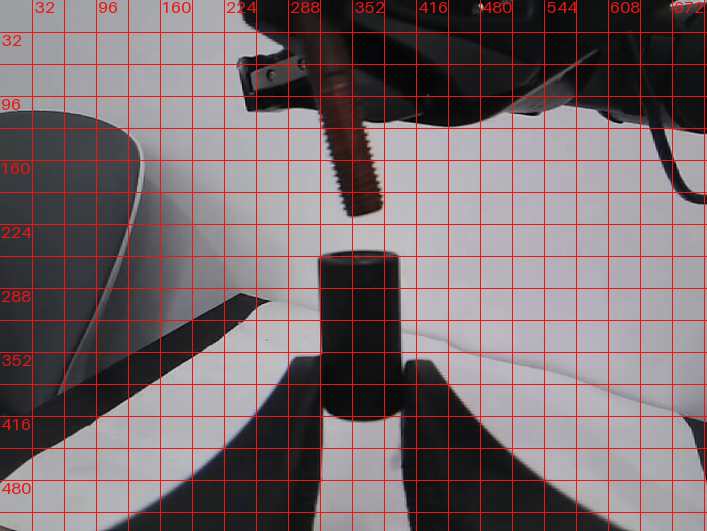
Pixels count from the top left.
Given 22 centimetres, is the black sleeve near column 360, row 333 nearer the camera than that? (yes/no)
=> yes
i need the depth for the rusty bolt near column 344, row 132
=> approx. 11.2 centimetres
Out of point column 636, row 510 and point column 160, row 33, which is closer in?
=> point column 636, row 510
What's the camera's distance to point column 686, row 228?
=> approx. 61.8 centimetres
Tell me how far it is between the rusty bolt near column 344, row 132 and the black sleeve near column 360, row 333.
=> approx. 4.2 centimetres
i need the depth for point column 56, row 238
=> approx. 76.6 centimetres
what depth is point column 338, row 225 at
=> approx. 77.5 centimetres
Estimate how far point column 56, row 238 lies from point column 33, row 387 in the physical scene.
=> approx. 20.8 centimetres
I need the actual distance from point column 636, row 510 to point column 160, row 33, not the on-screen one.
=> approx. 80.5 centimetres
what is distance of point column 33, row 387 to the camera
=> approx. 76.0 centimetres
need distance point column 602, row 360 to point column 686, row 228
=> approx. 19.3 centimetres
